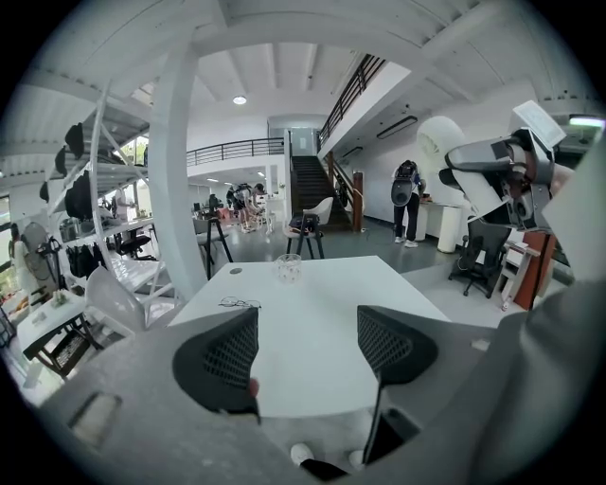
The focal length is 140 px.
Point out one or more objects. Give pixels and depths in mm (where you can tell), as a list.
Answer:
- fan [440, 143]
- tabletop [312, 304]: 405 mm

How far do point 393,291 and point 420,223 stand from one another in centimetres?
254.3

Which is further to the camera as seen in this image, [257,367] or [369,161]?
[369,161]

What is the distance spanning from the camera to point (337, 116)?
3375 mm

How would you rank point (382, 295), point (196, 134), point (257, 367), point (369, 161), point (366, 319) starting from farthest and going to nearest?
point (196, 134)
point (369, 161)
point (382, 295)
point (257, 367)
point (366, 319)

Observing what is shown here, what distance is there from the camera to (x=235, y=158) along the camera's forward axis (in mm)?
5426

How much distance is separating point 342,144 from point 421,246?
3.557 m

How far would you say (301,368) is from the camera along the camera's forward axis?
21.9 centimetres

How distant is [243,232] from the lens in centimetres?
345.3

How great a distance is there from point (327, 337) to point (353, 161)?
19.120ft

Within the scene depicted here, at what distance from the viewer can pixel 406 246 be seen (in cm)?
204.3

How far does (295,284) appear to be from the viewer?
0.509 m

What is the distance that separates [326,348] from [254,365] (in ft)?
0.510

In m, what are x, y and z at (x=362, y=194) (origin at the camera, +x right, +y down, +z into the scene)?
(1.207, -0.910, 2.823)

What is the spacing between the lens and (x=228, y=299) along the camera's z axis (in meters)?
0.420

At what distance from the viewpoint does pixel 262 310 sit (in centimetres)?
38.3

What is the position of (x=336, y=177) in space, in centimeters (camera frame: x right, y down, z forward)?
(94.6, -180.0, 402.6)

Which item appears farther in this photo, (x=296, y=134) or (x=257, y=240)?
(x=296, y=134)
